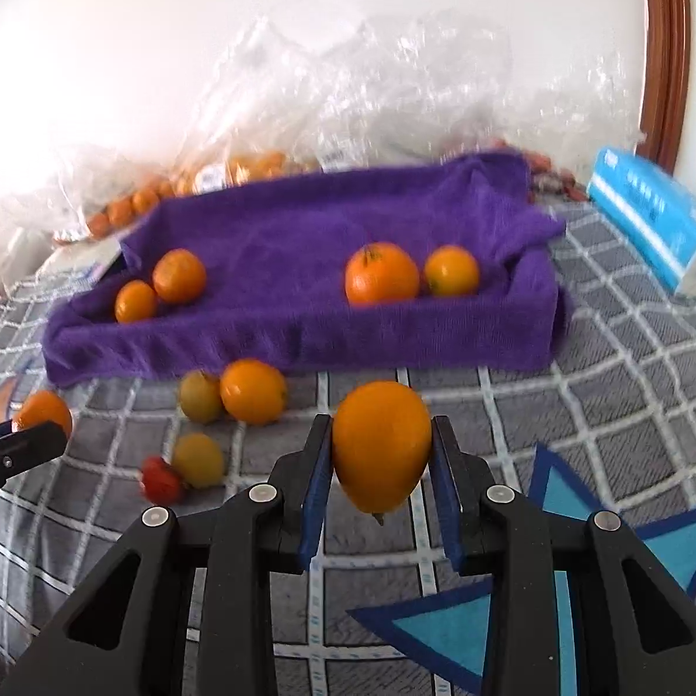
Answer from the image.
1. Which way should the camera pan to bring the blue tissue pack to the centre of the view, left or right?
Right.
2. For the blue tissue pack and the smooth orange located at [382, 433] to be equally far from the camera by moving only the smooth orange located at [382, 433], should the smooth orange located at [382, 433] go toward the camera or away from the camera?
Away from the camera.
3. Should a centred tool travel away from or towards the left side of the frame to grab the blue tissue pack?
Away from.
